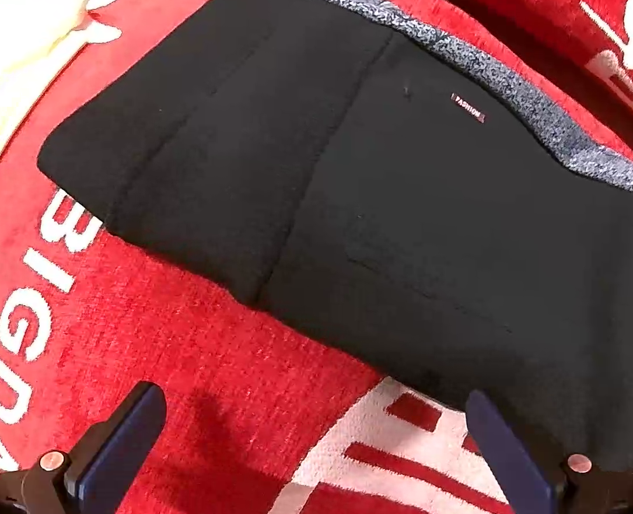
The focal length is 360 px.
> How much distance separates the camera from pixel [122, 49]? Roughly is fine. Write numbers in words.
Seven inches.
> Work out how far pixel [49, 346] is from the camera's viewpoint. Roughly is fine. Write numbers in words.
Five inches.
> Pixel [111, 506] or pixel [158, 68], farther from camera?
Pixel [158, 68].
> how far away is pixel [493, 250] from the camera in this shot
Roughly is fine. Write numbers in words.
Seven inches.
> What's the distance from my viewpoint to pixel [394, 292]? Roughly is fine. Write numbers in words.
Six inches.
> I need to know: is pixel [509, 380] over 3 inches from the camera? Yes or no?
Yes.
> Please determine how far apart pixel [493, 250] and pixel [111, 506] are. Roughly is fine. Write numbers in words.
Seven inches.
